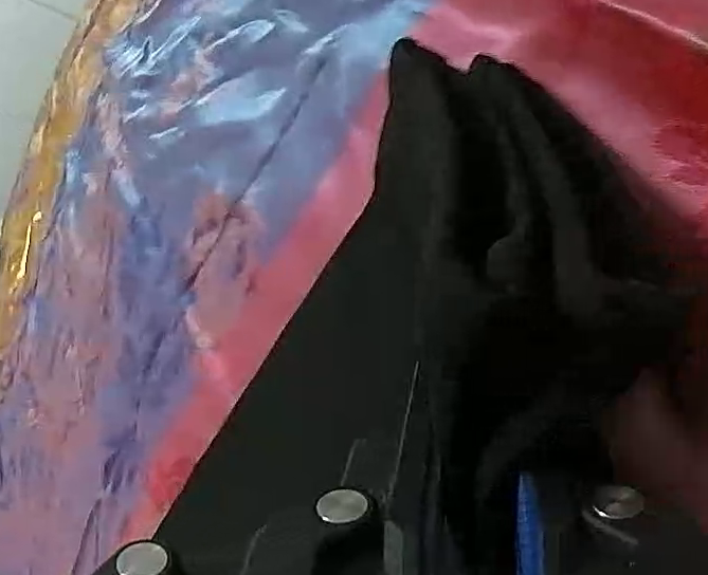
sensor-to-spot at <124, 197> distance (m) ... 0.542
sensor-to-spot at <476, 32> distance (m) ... 0.210
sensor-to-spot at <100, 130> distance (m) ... 0.730
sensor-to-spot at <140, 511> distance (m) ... 0.384
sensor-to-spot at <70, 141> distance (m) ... 0.924
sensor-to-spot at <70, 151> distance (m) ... 0.899
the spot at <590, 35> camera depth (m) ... 0.164
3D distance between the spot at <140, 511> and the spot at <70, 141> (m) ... 0.714
